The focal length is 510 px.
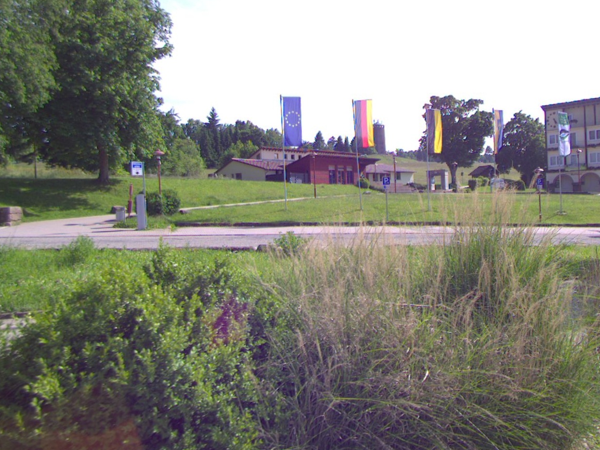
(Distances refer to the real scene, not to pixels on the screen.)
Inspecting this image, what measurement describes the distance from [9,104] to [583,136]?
2651 inches

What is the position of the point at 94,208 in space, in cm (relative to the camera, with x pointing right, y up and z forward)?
(-1233, 101, 3194)

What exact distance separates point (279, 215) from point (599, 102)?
189 ft

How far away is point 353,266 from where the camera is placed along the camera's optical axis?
299 cm

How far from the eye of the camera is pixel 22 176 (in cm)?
3472

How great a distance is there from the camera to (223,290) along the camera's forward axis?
25.7 ft

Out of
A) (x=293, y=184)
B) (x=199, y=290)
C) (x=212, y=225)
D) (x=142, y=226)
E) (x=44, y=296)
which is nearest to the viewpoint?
(x=44, y=296)

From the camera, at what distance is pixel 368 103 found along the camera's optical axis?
33024 mm

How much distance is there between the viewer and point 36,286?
289 inches

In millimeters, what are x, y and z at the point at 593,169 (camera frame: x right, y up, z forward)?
(40125, 7268, 66886)

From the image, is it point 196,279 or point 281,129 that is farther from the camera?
point 281,129

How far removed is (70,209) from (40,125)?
5667mm

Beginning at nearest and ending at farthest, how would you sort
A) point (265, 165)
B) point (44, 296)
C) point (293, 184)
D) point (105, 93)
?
point (44, 296), point (105, 93), point (293, 184), point (265, 165)

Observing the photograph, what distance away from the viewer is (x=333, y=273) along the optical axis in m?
3.15

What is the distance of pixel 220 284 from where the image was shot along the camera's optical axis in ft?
26.1

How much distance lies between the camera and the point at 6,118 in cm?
3412

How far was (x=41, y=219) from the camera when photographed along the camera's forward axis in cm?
2655

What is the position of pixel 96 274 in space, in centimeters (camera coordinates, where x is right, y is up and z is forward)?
(-309, -72, 813)

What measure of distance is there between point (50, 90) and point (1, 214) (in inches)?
394

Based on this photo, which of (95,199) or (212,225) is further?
(95,199)

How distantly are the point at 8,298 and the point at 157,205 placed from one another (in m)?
21.9

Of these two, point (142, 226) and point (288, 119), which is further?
point (288, 119)

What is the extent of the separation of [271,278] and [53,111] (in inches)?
1110
